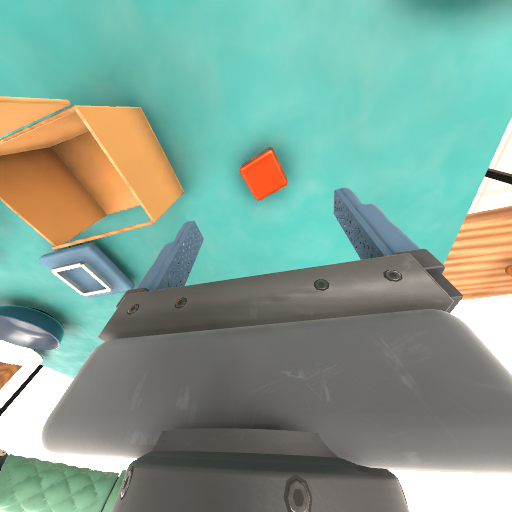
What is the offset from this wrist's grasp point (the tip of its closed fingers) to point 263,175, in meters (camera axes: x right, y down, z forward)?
(0.004, -0.067, 0.076)

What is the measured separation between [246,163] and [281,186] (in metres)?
0.051

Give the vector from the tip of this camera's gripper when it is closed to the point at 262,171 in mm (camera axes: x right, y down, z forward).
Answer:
(3, -71, 73)

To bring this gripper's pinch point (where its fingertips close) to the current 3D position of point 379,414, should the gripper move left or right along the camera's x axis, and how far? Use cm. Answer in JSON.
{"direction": "right", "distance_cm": 1.8}

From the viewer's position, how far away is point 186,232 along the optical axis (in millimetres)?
139

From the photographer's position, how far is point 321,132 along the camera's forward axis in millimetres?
216

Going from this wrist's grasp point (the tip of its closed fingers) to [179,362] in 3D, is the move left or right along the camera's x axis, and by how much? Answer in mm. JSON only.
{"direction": "left", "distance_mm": 26}

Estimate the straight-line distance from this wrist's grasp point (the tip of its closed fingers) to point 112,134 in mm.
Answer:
153

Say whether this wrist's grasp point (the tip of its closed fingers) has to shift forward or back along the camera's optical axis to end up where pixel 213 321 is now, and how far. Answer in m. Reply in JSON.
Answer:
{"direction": "back", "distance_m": 0.091}

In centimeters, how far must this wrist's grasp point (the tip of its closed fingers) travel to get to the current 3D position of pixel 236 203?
13.8

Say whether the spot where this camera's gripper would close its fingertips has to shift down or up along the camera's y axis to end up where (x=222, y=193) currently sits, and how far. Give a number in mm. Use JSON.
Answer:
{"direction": "up", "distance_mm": 59}

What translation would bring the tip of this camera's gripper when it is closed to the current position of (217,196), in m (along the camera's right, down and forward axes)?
(-0.061, -0.055, 0.119)

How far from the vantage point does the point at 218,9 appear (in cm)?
16.3

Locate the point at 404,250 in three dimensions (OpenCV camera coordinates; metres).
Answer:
(0.062, -0.002, 0.076)

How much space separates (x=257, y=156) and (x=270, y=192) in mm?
45

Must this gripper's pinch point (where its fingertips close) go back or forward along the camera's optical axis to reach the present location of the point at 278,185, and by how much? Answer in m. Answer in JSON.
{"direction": "forward", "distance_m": 0.083}

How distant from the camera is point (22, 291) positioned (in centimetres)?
42.8

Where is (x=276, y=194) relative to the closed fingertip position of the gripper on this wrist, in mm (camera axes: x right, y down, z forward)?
(24, -57, 114)

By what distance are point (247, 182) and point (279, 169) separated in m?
0.042

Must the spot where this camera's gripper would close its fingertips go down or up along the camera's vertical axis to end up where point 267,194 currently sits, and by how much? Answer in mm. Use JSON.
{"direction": "up", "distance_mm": 49}
